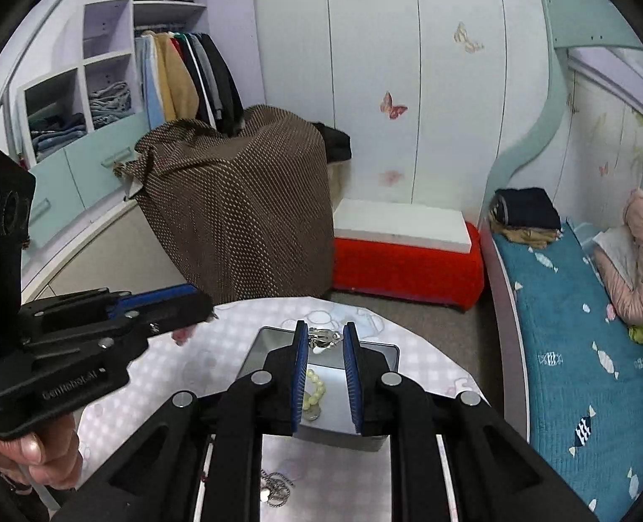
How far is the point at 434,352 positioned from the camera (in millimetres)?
287

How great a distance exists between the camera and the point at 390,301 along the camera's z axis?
4.150ft

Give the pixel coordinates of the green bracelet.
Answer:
(319, 392)

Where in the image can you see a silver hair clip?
(325,340)

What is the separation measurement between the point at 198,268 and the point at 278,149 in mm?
520

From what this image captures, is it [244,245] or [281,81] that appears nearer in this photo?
[244,245]

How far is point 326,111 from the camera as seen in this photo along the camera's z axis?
1092 millimetres

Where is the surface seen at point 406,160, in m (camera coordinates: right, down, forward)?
(0.405, -0.481, 1.130)

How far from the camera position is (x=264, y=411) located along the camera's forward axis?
2.63 inches

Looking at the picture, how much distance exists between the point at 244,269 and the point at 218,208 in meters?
0.183

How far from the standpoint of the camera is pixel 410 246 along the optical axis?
1.047 meters

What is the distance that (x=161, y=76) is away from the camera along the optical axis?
25.61 inches

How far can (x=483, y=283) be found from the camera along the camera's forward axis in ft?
3.283

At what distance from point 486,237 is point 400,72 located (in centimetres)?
84.9

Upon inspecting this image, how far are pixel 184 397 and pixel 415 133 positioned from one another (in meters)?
1.250

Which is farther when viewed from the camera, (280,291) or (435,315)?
(435,315)

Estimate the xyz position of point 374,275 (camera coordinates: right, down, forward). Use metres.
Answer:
(0.241, 0.064, 1.163)

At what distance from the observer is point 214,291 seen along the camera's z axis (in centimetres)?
91.6

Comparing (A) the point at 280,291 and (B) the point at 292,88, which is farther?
(B) the point at 292,88
